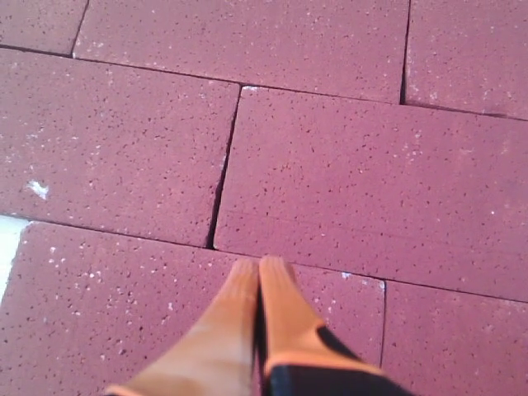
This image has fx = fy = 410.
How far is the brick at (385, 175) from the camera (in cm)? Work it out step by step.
True span ≈ 11.7 cm
Opposite edges: (370, 274), (397, 106)
Span in the image = √((397 - 370)² + (274 - 106)²) = 170 px
Depth = focal length × true span / span in the image = 410 × 11.7 / 170 = 28.2 cm
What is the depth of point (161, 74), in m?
0.296
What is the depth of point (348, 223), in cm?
26.5
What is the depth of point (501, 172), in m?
0.270
